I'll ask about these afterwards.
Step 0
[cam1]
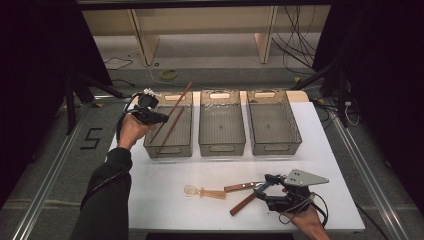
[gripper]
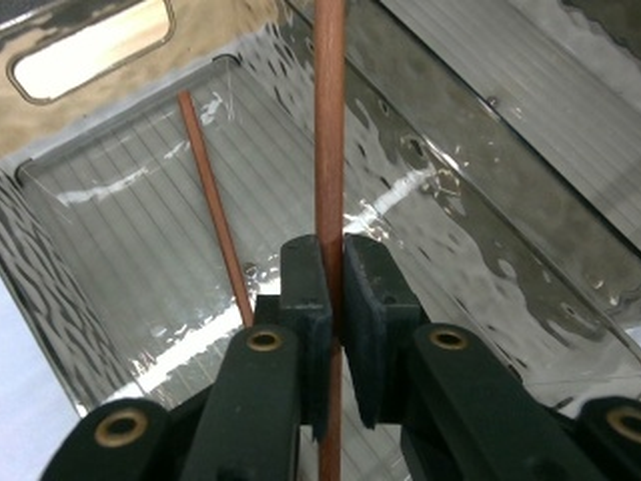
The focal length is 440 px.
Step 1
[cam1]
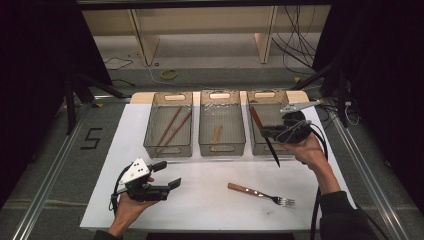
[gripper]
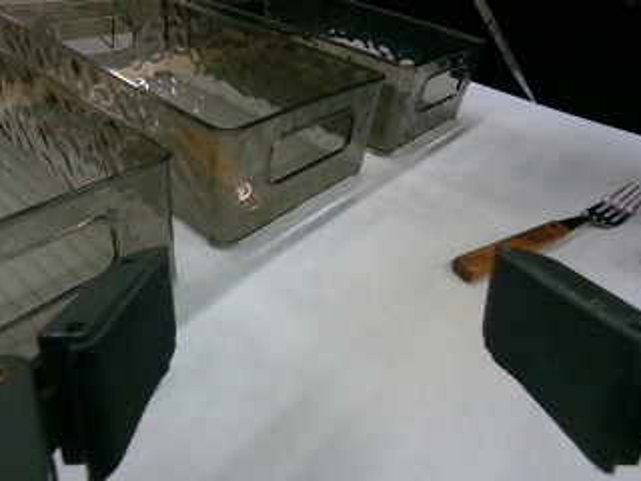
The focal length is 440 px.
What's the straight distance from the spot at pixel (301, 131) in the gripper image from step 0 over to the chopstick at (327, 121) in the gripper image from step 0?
roughly 0.172 m

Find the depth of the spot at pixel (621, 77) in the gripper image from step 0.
roughly 0.282 m

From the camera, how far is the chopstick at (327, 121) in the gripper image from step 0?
roughly 0.089 m

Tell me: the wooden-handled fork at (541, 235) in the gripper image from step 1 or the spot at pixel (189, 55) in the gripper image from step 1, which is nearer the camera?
the wooden-handled fork at (541, 235) in the gripper image from step 1

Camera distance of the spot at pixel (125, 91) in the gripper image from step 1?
roughly 0.243 m

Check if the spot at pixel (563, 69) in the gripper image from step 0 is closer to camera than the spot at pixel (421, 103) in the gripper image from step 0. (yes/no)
no

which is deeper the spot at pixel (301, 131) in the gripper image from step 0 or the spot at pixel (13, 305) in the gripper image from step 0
the spot at pixel (301, 131) in the gripper image from step 0

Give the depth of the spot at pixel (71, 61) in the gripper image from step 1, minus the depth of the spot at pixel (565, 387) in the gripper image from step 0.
0.084 m

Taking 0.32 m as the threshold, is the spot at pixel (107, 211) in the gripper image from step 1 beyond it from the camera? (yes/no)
no

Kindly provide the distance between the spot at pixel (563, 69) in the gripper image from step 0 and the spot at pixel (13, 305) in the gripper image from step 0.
roughly 0.355 m

